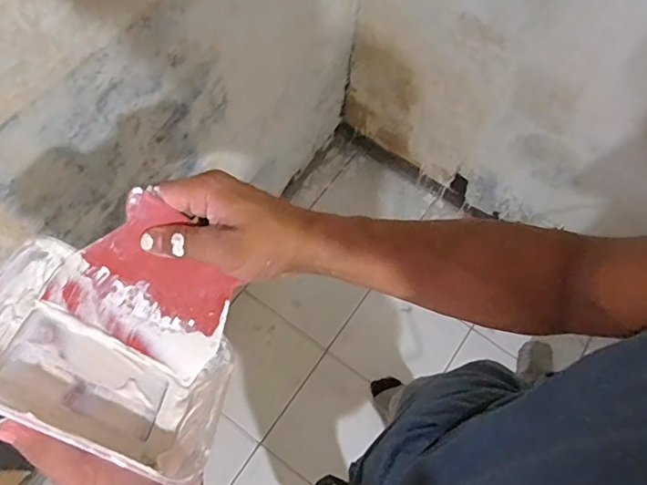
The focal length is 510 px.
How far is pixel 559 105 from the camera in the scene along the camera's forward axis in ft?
3.595

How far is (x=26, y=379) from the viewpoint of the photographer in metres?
0.331

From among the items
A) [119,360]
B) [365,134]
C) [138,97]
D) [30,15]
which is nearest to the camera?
[119,360]

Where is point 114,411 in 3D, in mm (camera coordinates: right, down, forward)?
(-146, 118, 358)

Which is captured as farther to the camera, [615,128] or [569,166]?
[569,166]

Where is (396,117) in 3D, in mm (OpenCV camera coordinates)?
(207, -353, 1447)

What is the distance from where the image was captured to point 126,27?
669 mm

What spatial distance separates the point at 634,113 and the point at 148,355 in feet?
3.359

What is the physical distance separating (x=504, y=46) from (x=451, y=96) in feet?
0.689

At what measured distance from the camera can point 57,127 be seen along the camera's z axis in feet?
2.235

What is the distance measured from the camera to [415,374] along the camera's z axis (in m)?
1.415

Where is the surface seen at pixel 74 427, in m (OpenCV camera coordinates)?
(-0.161, 0.119, 0.332)

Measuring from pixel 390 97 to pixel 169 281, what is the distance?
113.1cm

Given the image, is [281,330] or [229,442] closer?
[229,442]

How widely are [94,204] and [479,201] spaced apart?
1.111 meters

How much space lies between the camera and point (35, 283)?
0.365 meters

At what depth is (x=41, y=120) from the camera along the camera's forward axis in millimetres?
652

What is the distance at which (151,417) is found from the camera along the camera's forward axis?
1.224 ft

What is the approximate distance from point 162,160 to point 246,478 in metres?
0.838

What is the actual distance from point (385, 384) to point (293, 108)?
2.565ft

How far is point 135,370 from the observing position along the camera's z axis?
38.1 cm

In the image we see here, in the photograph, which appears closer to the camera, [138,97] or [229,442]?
[138,97]

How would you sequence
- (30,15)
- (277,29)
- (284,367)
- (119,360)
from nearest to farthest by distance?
(119,360), (30,15), (277,29), (284,367)
